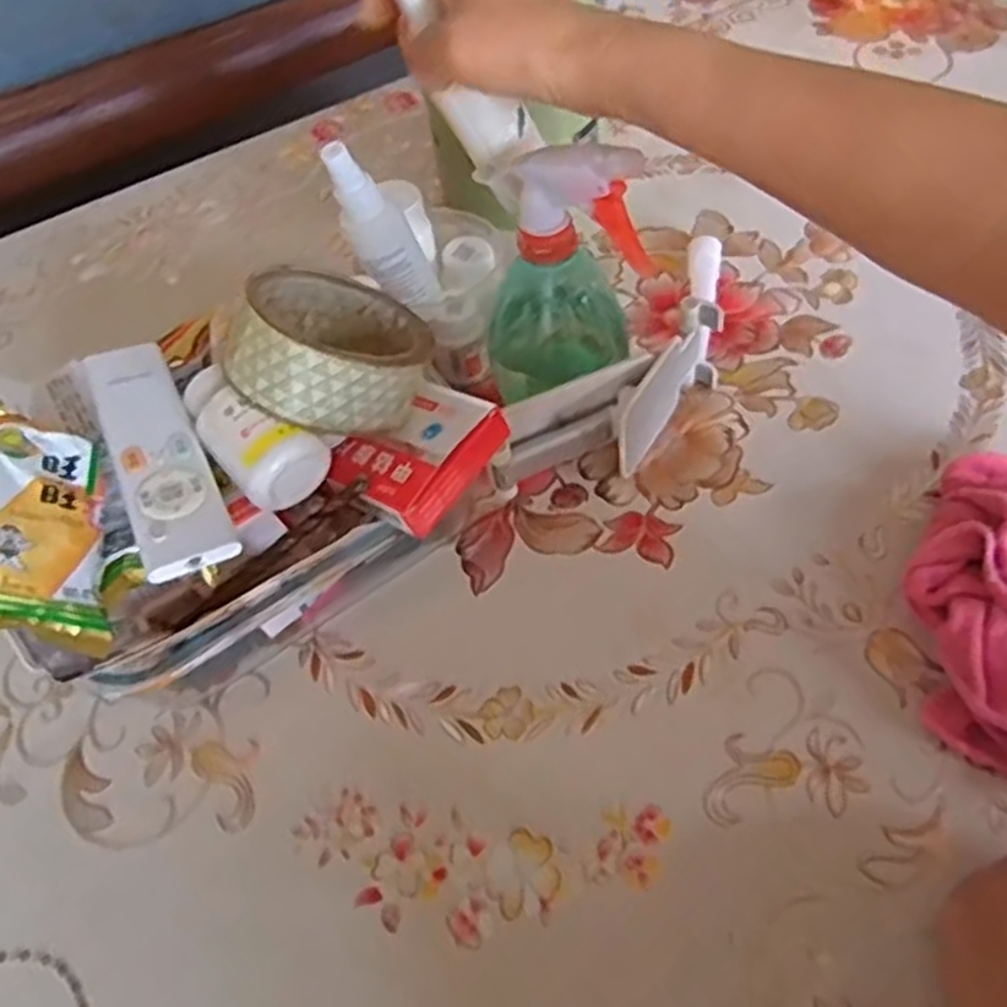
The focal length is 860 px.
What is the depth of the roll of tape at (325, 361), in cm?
41.0
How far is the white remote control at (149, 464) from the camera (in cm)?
38.1
